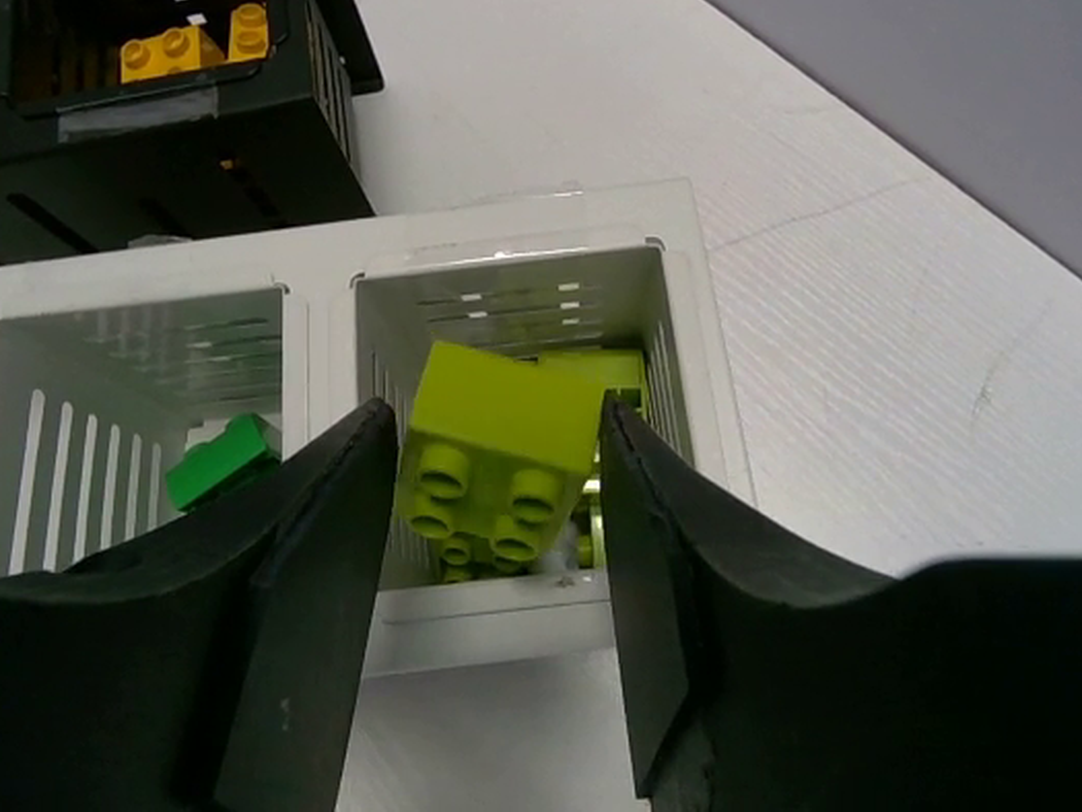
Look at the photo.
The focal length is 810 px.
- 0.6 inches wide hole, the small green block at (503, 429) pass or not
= No.
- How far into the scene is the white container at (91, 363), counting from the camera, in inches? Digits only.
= 9.0
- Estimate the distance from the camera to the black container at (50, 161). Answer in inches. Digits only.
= 8.6
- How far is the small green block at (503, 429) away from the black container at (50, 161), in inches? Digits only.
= 6.3
